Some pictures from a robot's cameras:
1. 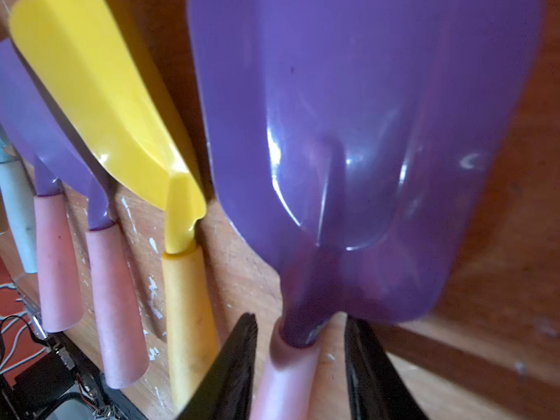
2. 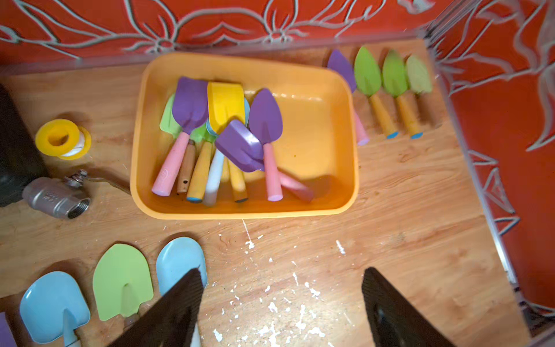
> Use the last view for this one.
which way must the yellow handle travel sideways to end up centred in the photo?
left
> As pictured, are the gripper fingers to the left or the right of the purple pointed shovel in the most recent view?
right
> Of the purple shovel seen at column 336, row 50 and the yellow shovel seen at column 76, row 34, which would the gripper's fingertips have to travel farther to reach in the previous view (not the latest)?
the yellow shovel
